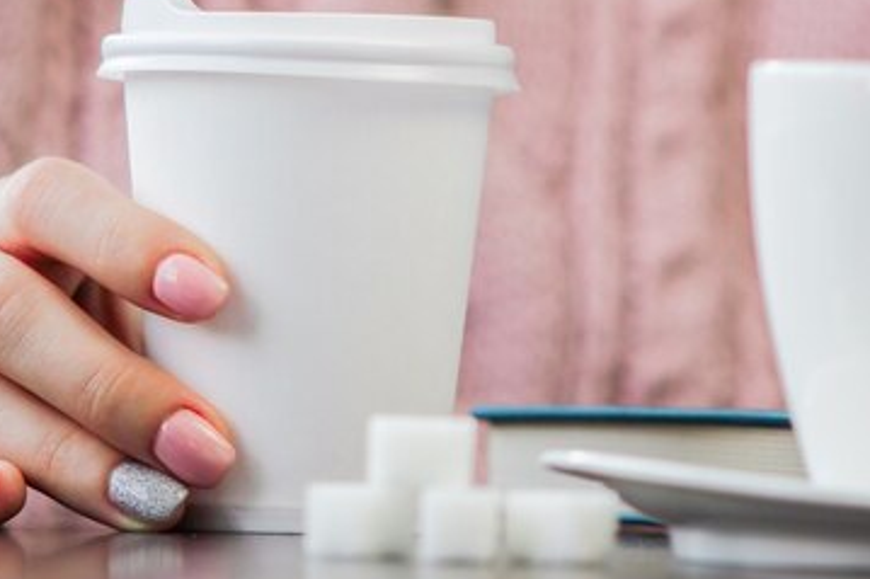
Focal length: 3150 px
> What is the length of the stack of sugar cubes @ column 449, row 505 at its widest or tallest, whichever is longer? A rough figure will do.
56 mm
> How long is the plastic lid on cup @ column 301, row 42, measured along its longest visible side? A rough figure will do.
80 mm
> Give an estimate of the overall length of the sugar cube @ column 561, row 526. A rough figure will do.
19 mm
